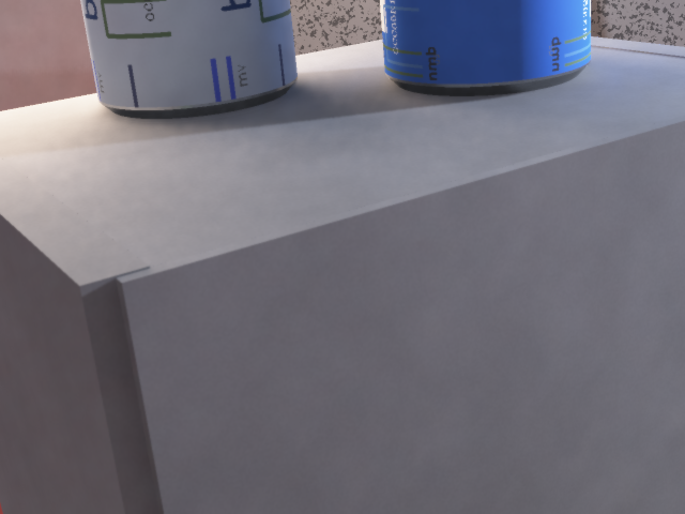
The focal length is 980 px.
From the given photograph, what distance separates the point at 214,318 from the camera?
212mm

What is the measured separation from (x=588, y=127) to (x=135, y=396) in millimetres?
149

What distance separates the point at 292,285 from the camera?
0.22 meters

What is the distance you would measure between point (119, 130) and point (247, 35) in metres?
0.05

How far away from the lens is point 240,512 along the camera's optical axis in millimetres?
230

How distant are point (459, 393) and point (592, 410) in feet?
0.18

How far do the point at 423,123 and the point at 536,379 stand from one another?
8.5 centimetres

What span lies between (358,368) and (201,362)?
0.04m

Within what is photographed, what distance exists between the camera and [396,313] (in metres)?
0.24

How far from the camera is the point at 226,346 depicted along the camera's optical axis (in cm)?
21.6

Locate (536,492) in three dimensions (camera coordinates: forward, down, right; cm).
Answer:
(28.5, 6.8, 5.7)

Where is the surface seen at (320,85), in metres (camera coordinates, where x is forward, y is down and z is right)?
(0.371, -0.065, -0.008)

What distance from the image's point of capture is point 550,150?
10.27 inches

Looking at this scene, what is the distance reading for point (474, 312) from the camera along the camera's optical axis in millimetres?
253

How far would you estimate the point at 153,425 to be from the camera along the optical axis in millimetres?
211

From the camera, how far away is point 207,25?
1.062 ft

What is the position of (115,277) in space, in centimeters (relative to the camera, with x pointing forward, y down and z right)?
(20.1, 0.4, -4.7)

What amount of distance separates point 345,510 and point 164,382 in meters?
0.07
